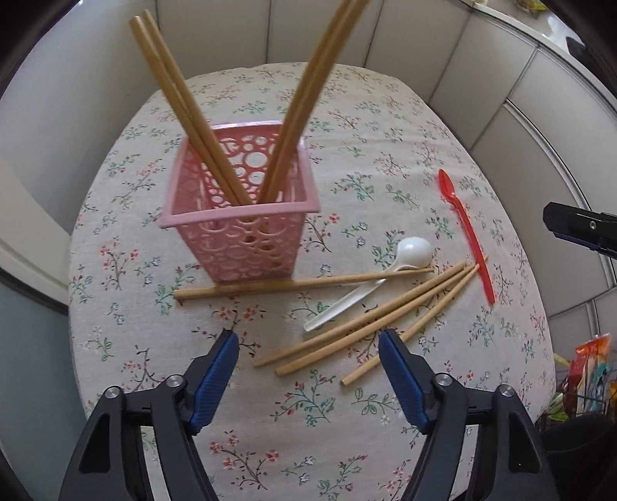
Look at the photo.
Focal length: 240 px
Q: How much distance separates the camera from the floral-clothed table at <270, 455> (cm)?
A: In camera coordinates, the floral-clothed table at <270, 455> has a depth of 14.5 cm.
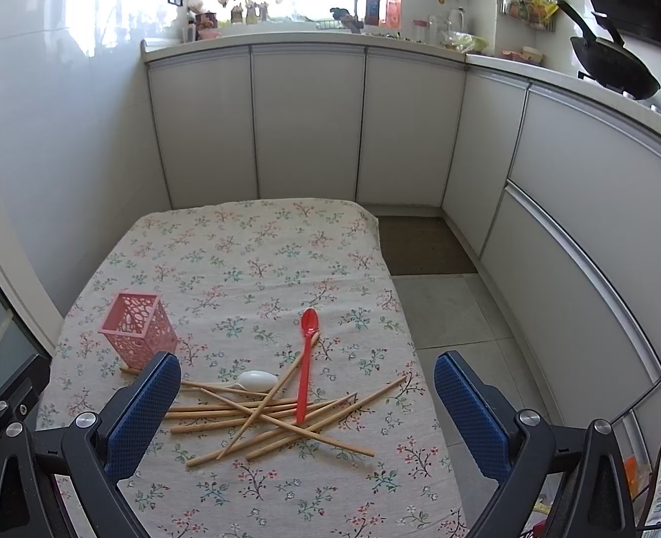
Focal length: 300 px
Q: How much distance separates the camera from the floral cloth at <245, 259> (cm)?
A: In camera coordinates, the floral cloth at <245, 259> has a depth of 59.9 cm.
